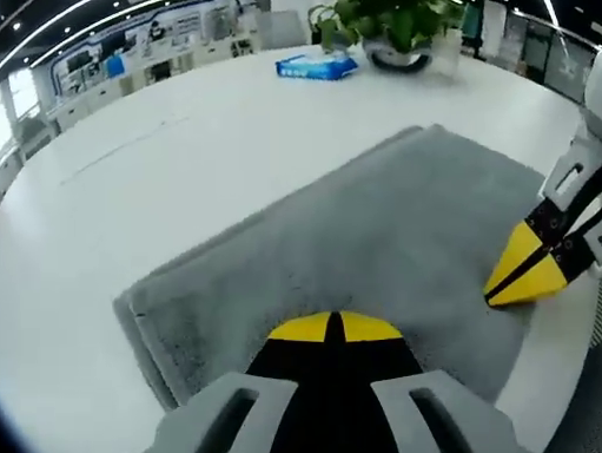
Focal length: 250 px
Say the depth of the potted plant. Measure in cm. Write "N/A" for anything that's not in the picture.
I'd estimate 35.4 centimetres.
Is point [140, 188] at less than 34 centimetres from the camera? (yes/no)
yes
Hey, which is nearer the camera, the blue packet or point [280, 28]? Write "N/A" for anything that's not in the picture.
The blue packet is nearer.
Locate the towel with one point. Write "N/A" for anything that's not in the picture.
[366, 253]
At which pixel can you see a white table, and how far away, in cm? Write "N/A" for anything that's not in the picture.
[153, 170], 26.0 centimetres
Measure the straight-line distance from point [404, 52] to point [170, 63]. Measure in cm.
The distance is about 526.2 centimetres.
